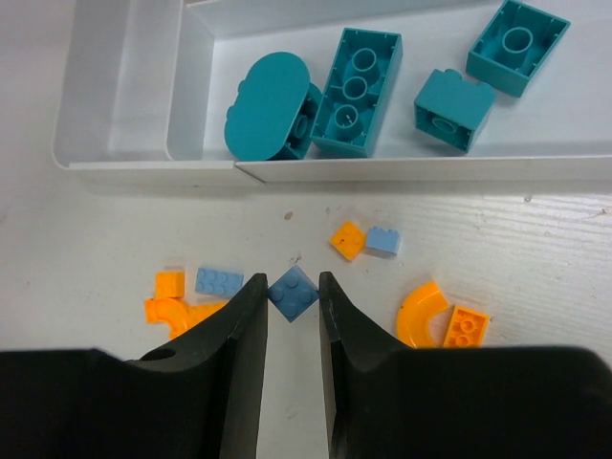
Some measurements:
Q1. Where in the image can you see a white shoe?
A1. This photo doesn't show any white shoe.

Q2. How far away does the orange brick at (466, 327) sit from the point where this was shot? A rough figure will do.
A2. Roughly 18cm from the viewpoint.

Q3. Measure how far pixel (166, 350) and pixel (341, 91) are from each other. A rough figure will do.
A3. They're about 17cm apart.

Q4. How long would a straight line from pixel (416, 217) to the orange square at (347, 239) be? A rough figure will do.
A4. About 4cm.

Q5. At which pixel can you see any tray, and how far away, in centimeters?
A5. (125, 96), 28cm

